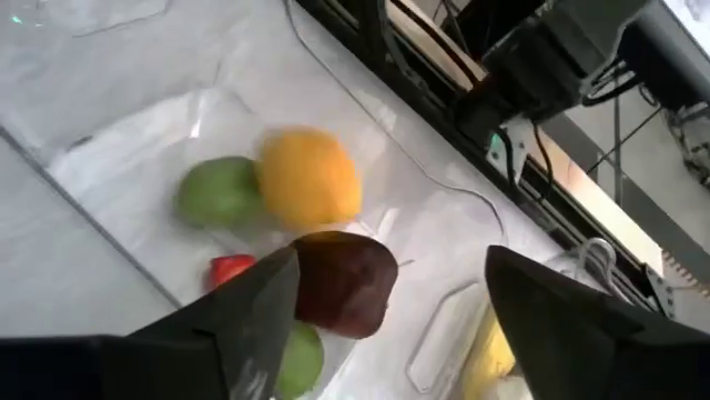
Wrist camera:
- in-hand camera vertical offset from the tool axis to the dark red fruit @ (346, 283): down: 6.2 cm
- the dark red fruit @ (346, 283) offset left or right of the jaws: left: 1.6 cm
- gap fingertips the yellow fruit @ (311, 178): 15.3 cm
